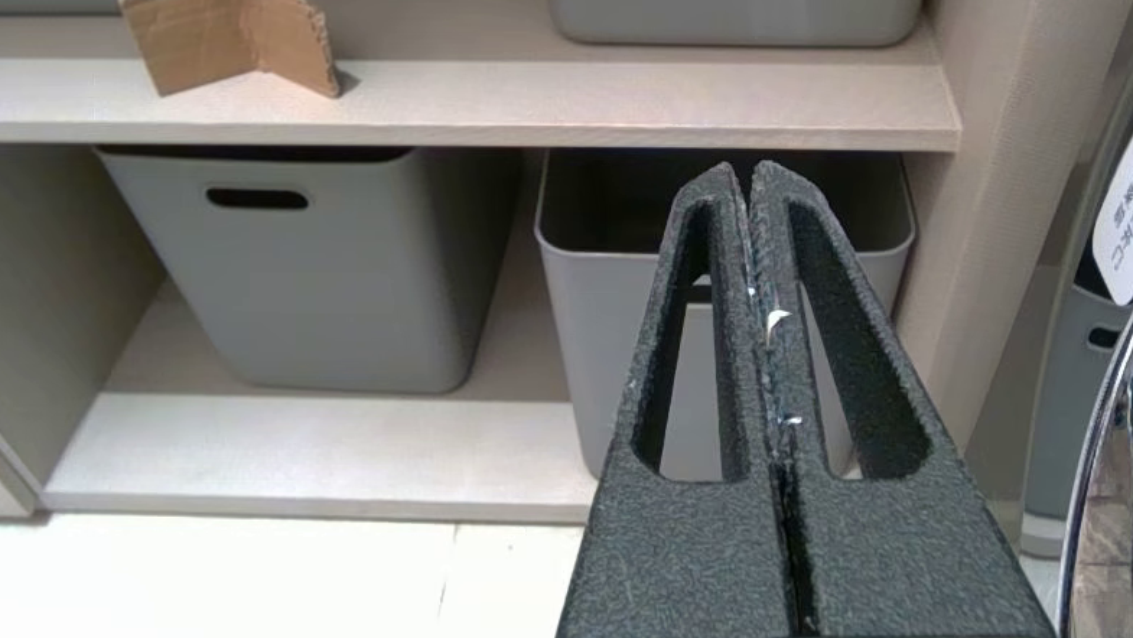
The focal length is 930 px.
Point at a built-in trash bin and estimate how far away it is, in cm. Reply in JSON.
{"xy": [328, 247], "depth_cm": 72.7}
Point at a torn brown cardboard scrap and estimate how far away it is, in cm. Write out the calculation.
Location: (233, 23)
Opposite edges: (130, 27), (324, 30)
Size in pixels = √((324 - 130)² + (30 - 27)²) = 194 px
True size ≈ 11.3 cm
Distance from the camera = focal length × true size / size in pixels = 930 × 11.3 / 194 = 54.2 cm
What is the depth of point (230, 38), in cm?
54.8
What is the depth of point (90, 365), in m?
0.844
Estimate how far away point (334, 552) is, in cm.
79.6
